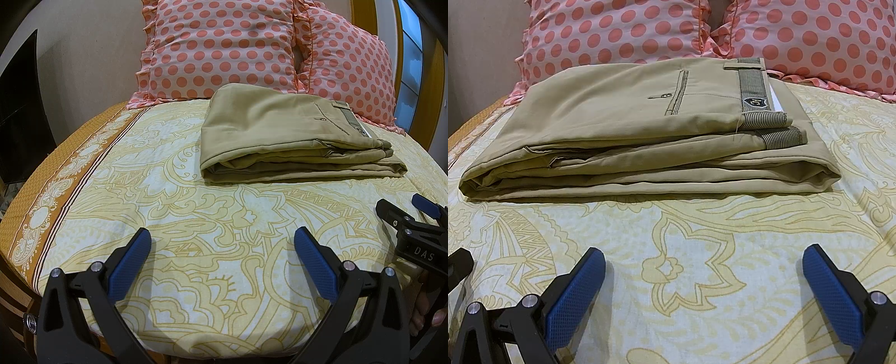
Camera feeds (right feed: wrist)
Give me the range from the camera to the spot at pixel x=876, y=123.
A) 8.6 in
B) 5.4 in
A
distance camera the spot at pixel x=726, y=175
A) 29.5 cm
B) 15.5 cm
B
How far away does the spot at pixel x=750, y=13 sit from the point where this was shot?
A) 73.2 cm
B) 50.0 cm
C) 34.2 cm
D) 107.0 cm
C
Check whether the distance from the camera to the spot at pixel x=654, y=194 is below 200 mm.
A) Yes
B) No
A
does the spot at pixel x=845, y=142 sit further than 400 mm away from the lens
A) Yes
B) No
B
